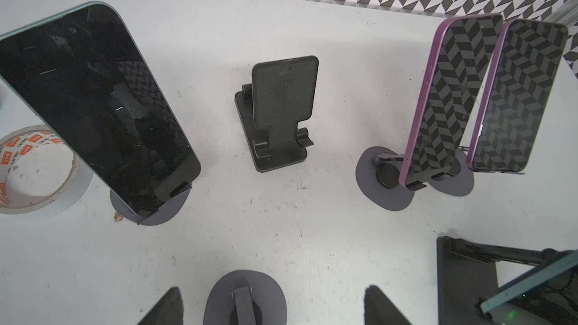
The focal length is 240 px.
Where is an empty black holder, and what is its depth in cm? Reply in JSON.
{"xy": [282, 105], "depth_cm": 25.9}
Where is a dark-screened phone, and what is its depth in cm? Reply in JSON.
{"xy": [93, 105], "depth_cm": 16.1}
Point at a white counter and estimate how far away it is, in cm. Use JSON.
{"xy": [230, 237], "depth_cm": 26.9}
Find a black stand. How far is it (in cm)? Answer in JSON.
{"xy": [462, 286], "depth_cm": 27.7}
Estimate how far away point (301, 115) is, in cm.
27.7
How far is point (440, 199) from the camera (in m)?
0.327
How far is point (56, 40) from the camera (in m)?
0.137
